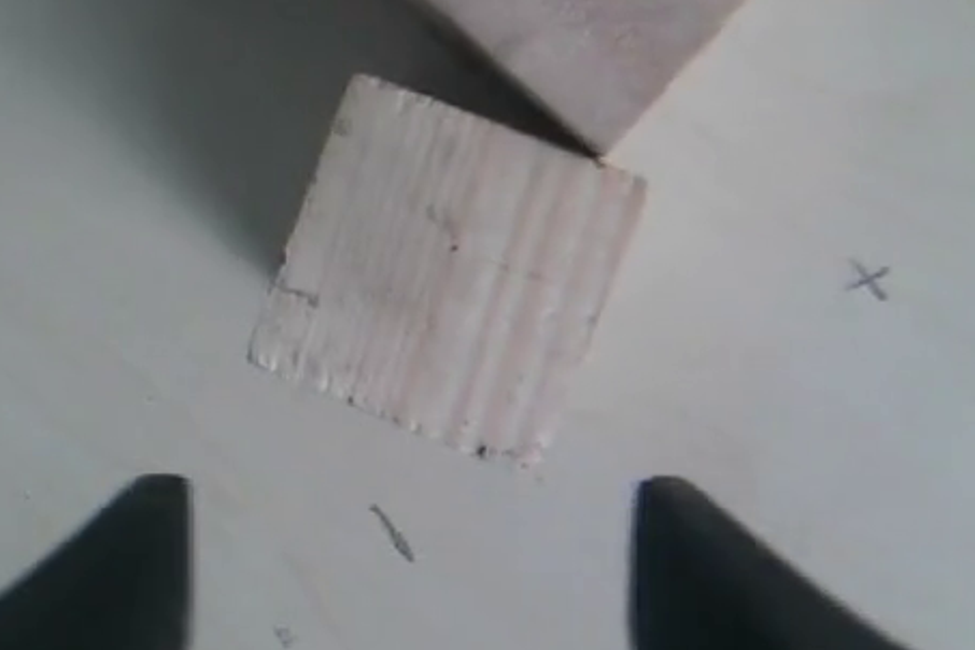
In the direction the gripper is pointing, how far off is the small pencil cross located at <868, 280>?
Around 86 mm

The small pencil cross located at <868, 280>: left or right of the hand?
Right

